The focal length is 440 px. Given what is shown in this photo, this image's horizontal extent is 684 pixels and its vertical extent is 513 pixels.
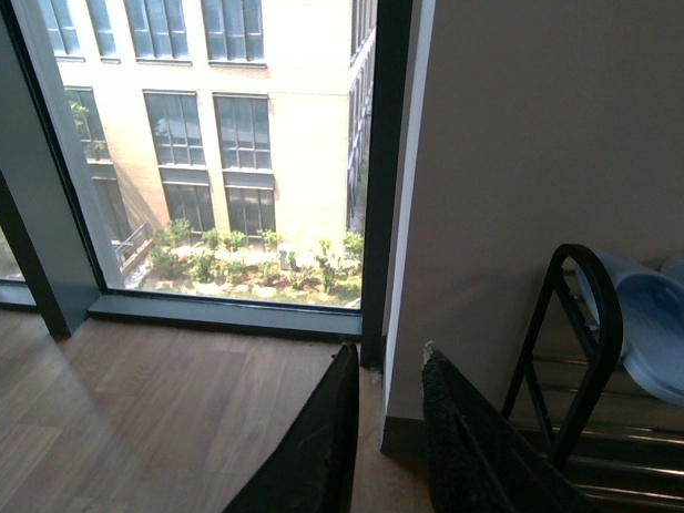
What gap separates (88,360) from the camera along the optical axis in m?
1.126

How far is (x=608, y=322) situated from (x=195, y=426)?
83.2 centimetres

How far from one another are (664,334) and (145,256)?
122.1 cm

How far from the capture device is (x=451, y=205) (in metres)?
0.599

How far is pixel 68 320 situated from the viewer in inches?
46.87

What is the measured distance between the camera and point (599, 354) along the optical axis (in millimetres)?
458

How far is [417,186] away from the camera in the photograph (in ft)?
1.937

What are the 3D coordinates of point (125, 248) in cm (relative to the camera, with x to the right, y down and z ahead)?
(-62.0, -2.2, 127.0)

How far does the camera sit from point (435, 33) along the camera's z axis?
1.592ft

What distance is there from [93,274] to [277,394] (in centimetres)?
67.9

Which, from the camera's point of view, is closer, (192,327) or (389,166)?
(389,166)

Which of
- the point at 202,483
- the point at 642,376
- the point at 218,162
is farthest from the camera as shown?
the point at 218,162

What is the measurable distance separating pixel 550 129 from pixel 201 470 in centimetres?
85.2

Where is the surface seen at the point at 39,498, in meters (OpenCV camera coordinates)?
(-0.570, 0.456, 0.826)

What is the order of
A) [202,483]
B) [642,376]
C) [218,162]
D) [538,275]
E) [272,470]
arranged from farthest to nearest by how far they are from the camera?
[218,162] > [202,483] > [538,275] > [642,376] > [272,470]

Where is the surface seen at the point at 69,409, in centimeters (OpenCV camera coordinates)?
(-61.9, 34.7, 99.6)

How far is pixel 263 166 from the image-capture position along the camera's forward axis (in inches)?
41.27

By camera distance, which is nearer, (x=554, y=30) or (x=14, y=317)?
(x=554, y=30)

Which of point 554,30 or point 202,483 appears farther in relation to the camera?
point 202,483

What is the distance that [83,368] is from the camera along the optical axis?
1.100 m

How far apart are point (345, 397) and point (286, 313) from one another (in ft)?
3.954

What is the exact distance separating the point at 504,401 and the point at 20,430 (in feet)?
3.298

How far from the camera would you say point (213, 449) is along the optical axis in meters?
0.906
